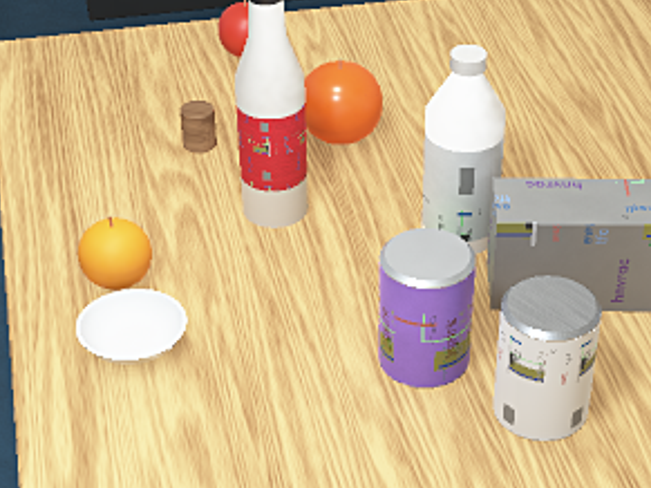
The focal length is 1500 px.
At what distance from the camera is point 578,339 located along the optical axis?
1.077 metres

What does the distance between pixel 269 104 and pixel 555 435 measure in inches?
14.86

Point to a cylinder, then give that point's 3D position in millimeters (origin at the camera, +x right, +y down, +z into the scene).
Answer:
[197,126], at (-121, -111, 1442)

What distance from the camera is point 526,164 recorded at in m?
1.440

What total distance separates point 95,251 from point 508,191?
0.347 metres

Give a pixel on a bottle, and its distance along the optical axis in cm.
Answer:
(464, 148), 126.0 cm

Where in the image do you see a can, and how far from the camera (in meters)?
[426,307], 1.135 meters

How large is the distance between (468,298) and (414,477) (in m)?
0.145

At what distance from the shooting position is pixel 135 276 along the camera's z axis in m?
1.273

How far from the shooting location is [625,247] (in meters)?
1.221

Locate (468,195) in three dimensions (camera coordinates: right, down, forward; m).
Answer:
(0.123, -0.041, 1.289)

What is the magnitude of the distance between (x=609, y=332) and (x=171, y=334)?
36.3 centimetres

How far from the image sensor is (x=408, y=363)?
3.848 feet

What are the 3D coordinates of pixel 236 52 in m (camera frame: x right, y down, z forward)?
(-0.092, -0.198, 1.582)

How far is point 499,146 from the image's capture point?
1277 millimetres

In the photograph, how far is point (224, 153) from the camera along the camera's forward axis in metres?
1.461

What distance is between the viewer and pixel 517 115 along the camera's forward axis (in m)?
1.509
